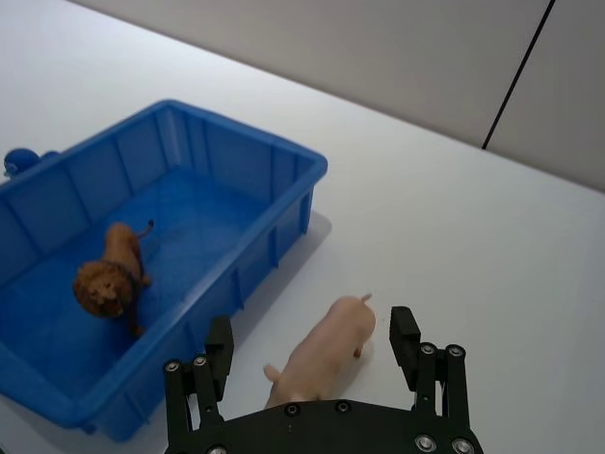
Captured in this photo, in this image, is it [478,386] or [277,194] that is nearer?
[478,386]

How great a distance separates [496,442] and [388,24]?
44.2cm

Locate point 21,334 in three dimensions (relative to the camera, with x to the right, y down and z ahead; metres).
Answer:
(-0.192, 0.074, 0.256)

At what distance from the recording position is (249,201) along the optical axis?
36.9 centimetres

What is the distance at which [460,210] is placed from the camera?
38.9 centimetres

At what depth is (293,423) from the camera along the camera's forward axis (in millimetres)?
108

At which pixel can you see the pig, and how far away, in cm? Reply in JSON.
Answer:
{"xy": [326, 346], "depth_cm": 21.7}

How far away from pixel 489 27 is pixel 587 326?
312mm

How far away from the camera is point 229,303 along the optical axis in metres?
0.27

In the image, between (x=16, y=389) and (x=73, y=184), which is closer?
(x=16, y=389)

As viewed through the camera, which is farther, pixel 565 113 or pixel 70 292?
pixel 565 113

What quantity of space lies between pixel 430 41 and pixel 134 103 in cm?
38.1

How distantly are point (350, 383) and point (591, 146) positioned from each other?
38.1 centimetres

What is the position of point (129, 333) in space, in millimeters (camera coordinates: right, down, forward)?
(-121, 75, 263)

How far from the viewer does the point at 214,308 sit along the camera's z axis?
24.6cm

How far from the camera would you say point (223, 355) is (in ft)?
0.51

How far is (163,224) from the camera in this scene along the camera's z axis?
340 mm

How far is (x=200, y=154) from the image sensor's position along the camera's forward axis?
1.234 feet
